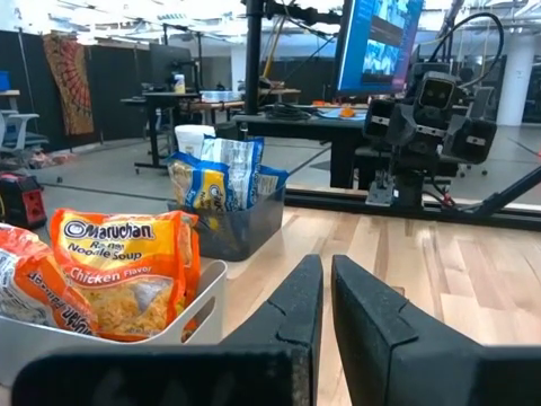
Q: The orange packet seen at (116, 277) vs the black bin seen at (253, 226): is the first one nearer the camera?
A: Yep
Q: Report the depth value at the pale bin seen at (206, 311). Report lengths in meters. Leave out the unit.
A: 0.330
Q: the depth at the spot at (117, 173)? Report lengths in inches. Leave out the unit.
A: 177.9
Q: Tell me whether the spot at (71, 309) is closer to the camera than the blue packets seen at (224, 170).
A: Yep
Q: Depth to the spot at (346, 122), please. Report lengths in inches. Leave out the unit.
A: 43.7
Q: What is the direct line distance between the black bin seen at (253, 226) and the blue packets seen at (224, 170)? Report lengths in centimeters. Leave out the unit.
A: 10.2
